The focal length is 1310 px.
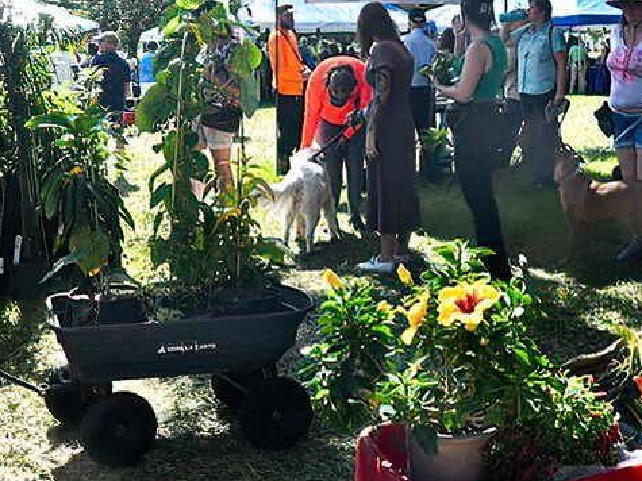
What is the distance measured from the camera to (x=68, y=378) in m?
5.07

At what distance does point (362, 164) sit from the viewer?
9.38 meters

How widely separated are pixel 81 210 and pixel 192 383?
1.02m

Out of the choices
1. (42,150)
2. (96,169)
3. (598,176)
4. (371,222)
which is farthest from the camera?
(598,176)

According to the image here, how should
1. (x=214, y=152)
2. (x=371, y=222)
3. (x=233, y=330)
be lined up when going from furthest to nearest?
1. (x=214, y=152)
2. (x=371, y=222)
3. (x=233, y=330)

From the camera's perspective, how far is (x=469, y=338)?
318 centimetres

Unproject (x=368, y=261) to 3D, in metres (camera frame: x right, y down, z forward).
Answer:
(0.30, 0.14, 8.50)

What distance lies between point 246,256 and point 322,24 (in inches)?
798

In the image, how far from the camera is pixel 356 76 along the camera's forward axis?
855 cm

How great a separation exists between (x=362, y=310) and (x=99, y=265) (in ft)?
5.57

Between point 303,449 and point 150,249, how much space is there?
93 centimetres

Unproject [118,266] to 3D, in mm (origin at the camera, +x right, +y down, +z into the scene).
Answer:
(-794, 104, 5127)

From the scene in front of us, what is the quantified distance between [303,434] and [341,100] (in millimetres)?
3916

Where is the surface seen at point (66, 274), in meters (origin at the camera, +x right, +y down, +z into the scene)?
(-1.24, 0.17, 6.41)

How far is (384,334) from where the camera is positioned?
3.40 meters

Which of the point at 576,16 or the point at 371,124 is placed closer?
the point at 371,124

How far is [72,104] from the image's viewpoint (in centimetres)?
639

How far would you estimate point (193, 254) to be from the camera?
15.3 feet

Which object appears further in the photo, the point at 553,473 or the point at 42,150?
the point at 42,150

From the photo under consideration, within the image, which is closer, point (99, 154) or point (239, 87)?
point (239, 87)

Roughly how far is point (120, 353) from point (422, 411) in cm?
145

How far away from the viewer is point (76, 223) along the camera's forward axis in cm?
503

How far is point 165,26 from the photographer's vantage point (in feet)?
15.6
